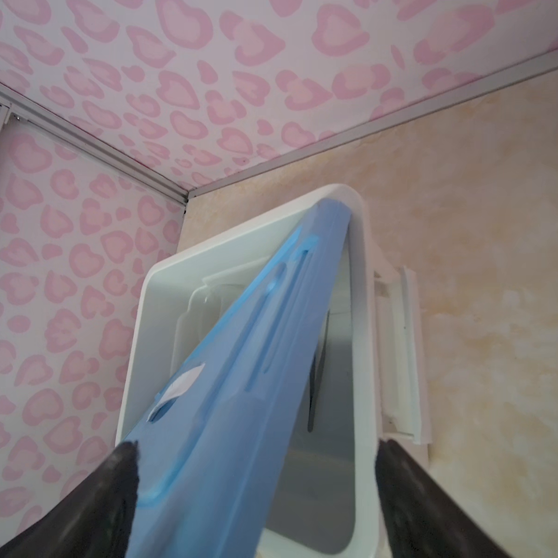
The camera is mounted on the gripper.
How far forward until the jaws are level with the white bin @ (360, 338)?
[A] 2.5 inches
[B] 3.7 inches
B

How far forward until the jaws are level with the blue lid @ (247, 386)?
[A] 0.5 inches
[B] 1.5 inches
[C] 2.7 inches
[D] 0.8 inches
B

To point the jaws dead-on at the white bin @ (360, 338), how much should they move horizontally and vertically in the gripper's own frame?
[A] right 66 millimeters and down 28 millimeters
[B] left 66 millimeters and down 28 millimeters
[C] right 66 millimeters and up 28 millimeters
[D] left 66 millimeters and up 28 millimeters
A

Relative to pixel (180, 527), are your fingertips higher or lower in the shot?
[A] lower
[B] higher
B

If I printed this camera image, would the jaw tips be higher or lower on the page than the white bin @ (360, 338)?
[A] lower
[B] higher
A

